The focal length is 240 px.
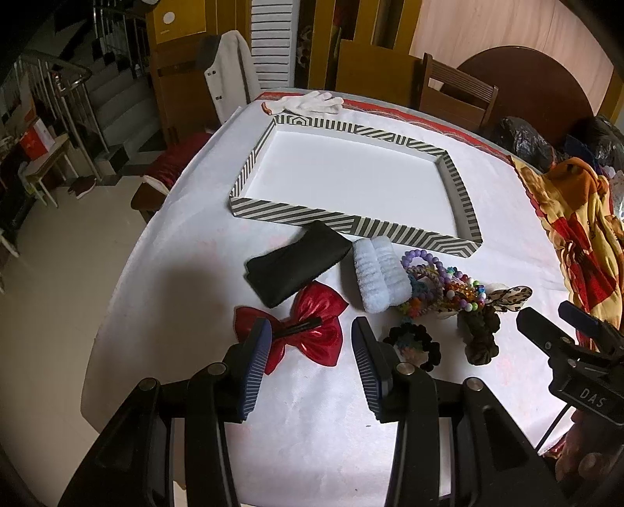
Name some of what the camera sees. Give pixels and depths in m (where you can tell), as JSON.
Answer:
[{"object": "fluffy light-blue ribbed band", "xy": [379, 275]}, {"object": "white cloth-covered round table", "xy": [163, 295], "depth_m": 0.231}, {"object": "black bar", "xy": [300, 325], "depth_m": 0.214}, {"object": "shallow chevron-striped black-and-white tray", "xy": [352, 225], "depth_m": 0.273}, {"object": "flat black fabric pouch", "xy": [298, 264], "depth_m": 0.238}]

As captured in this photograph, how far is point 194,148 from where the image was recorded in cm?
88.2

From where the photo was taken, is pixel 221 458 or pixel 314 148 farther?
pixel 314 148

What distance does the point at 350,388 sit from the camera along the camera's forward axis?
20.3 centimetres

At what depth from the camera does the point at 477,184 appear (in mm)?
396

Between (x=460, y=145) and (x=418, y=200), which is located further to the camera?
(x=460, y=145)

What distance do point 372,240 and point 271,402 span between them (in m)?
0.193

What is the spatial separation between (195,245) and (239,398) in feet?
0.791

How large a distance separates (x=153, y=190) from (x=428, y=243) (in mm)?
962

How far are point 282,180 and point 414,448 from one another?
33.8cm

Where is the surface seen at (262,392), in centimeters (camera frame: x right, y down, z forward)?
(-4.6, 12.1, 19.5)

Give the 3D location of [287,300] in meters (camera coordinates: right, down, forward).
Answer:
(-0.026, 0.039, 0.243)

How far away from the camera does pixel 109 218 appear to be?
119.0 cm

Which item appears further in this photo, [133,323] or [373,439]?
[133,323]

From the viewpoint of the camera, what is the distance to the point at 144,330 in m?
0.208

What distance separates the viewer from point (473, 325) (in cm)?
22.6

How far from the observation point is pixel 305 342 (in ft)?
0.689

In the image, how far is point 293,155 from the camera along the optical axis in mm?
364
